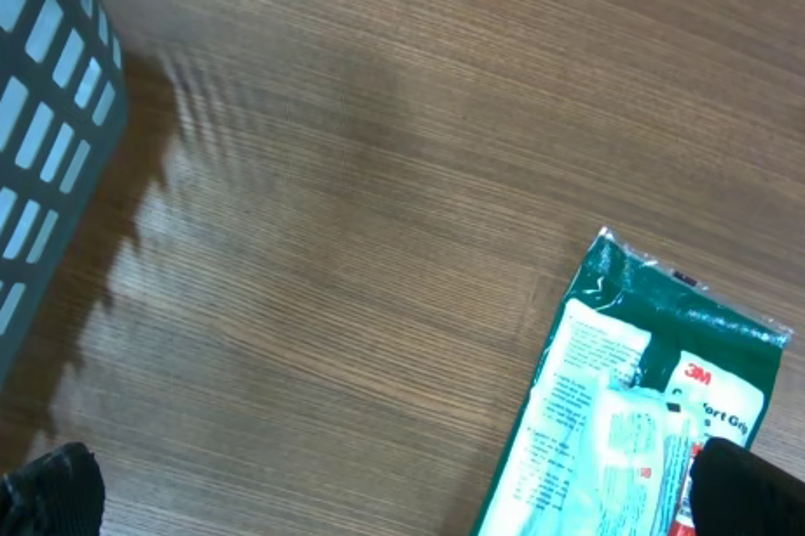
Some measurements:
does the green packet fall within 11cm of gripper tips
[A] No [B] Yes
A

